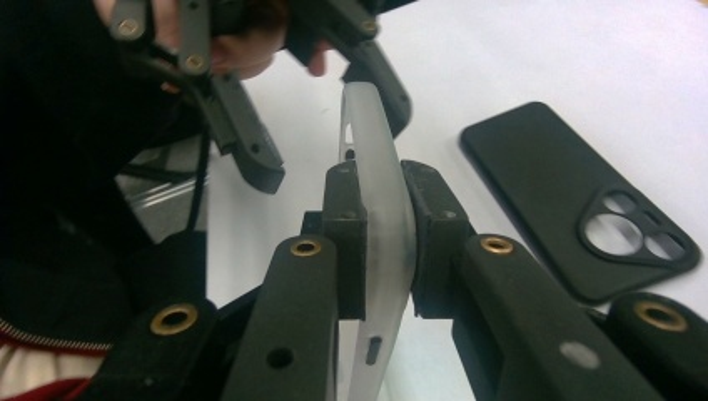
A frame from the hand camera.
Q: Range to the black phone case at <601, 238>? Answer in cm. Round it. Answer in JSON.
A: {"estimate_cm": 23}
